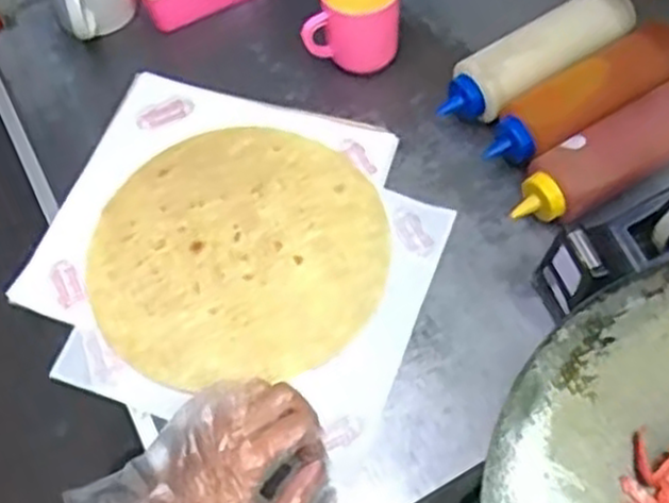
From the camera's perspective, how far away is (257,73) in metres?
0.803

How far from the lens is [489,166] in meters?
0.729

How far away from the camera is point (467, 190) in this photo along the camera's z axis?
718mm

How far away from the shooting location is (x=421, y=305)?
0.656m

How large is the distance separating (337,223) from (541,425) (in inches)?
11.96

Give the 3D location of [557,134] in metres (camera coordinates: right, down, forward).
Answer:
(0.188, -0.098, 0.684)

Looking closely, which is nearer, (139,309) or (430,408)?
(430,408)

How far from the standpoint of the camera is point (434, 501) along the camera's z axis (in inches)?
18.27

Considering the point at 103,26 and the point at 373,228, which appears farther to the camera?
the point at 103,26

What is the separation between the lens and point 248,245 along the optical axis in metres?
0.691

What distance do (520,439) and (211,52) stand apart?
1.779 ft

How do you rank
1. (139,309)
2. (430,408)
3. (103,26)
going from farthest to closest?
(103,26), (139,309), (430,408)

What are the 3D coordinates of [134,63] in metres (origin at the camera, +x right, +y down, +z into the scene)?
(-0.197, -0.186, 0.819)

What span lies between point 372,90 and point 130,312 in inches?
12.23

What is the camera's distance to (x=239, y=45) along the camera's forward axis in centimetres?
82.9

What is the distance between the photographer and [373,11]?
2.386ft

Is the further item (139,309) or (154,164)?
(154,164)

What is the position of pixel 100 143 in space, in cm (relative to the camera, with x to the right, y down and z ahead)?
(-21.3, -9.9, 75.8)

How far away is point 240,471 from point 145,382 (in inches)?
5.45

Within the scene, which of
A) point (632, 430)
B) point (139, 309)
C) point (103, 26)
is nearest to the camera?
point (632, 430)

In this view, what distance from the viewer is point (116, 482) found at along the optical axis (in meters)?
0.561

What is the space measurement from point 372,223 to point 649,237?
0.223 m

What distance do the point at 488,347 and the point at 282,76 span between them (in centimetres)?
34.2
